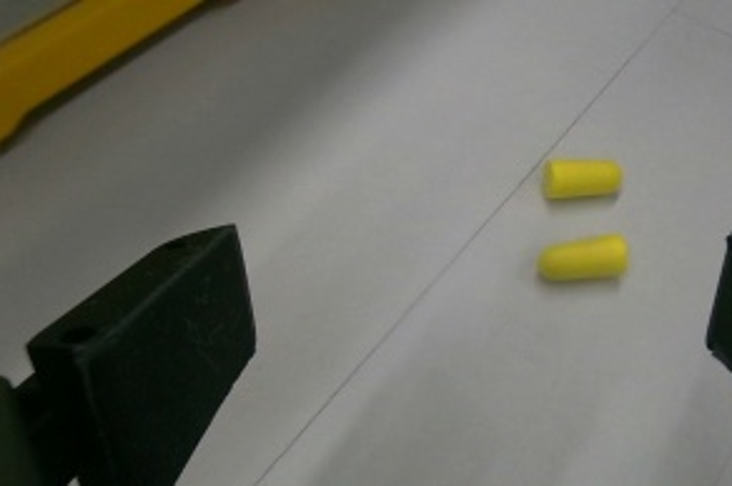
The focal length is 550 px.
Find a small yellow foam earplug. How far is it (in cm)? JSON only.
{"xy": [577, 179], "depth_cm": 17.0}
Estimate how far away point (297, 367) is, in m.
0.150
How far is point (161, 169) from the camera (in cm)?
18.1
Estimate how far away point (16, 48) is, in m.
0.171
